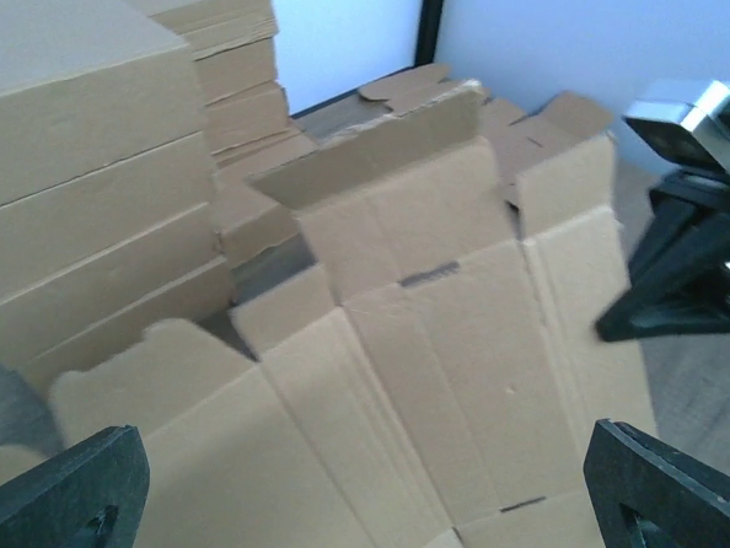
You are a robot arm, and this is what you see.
- camera-to-spot at 349,435 distance: 0.25 metres.
- straight-line distance the spot at 122,11 to the spot at 391,331: 0.30 metres.
- distance camera to the spot at 564,135: 0.72 metres.
- relative depth the spot at 57,30 wrt the spot at 140,463: 0.21 metres.
